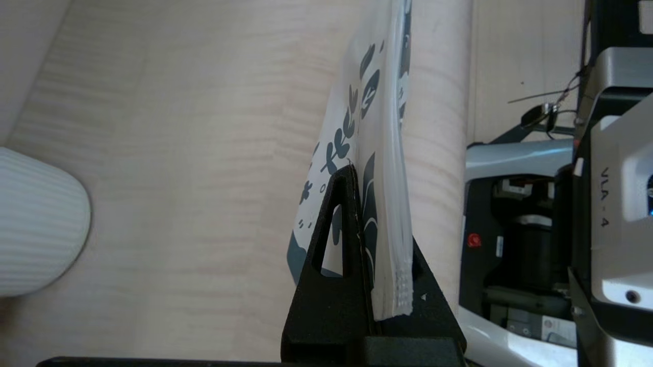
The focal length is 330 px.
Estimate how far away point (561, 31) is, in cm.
108.6
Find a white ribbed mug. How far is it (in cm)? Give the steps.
Location: (44, 198)
Opposite edges: (45, 163), (45, 285)
Size in the image = 285 - 163 = 122 px
True size ≈ 8.2 cm
Distance = focal length * true size / size in the image = 330 * 8.2 / 122 = 22.2 cm
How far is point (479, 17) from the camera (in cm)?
114.2
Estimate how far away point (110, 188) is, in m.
0.246
